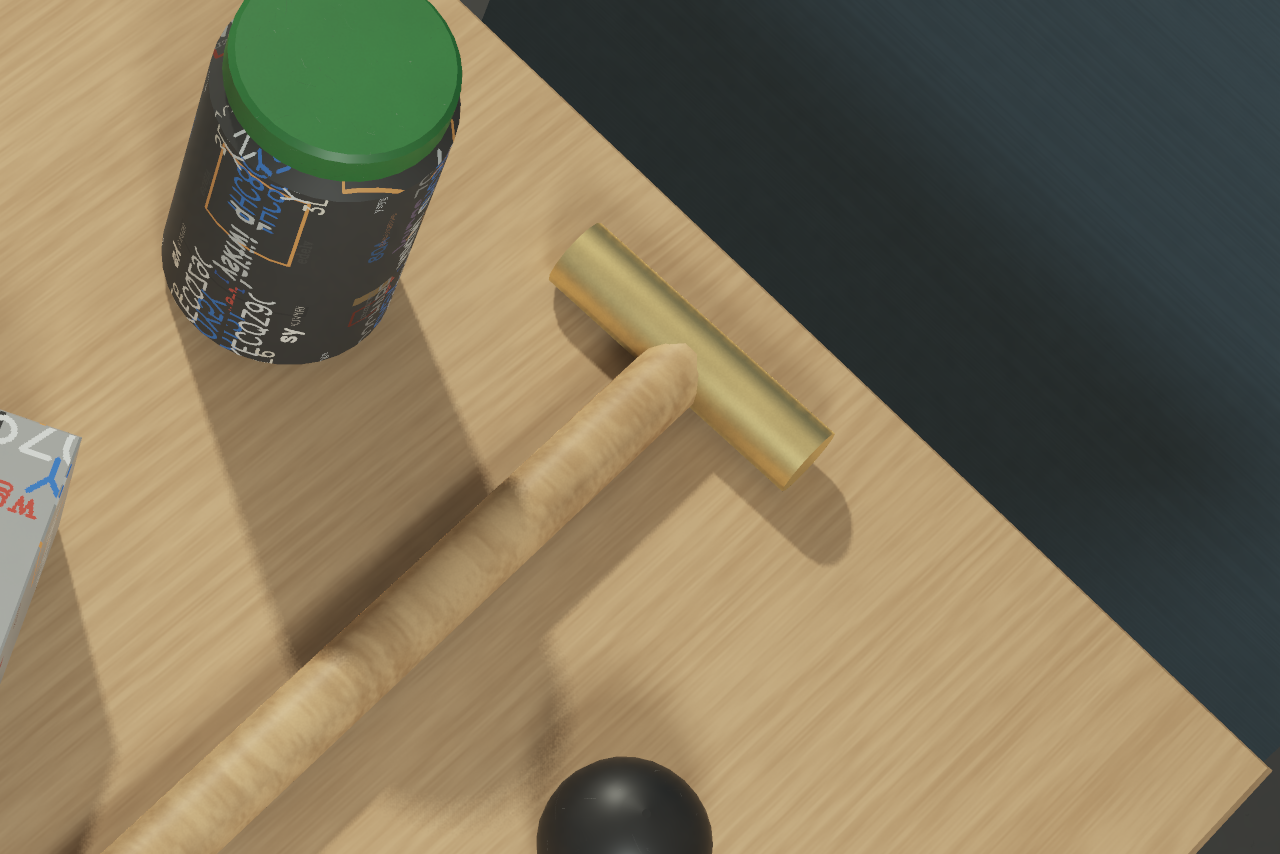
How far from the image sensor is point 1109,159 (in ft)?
5.124

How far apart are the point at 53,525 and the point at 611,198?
0.848 ft

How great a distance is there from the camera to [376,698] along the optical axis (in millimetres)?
1179

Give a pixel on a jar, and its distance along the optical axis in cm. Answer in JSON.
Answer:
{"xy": [310, 172], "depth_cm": 113.6}

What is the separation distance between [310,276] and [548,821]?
7.55 inches

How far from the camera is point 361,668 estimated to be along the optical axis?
117.2cm

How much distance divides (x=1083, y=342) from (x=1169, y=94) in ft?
0.567

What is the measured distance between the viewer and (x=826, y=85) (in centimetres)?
166.8

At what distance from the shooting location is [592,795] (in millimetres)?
1145

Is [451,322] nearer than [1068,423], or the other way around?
[451,322]

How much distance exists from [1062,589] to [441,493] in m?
0.221

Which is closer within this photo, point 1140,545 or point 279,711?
point 279,711

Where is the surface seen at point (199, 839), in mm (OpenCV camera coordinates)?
(-136, 128, 1135)

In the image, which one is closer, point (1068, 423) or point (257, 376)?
point (257, 376)

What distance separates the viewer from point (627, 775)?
114.9 cm

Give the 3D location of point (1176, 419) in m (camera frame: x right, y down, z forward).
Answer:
(0.239, -0.003, 1.638)

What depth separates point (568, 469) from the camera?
122.4 centimetres

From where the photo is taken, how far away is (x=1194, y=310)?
158.3 cm
